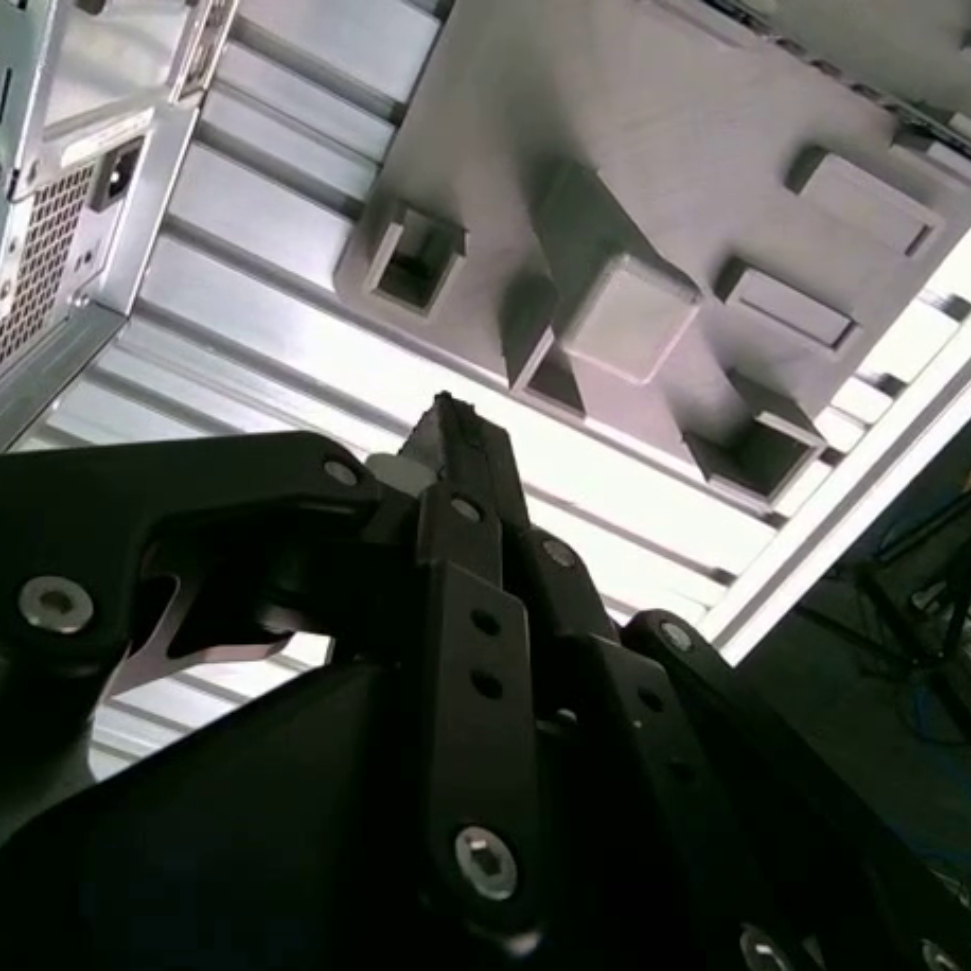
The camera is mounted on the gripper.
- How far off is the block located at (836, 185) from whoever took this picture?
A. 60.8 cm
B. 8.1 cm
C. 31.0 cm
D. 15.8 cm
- C. 31.0 cm
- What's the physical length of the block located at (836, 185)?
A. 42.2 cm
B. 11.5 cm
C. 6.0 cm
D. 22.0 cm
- C. 6.0 cm
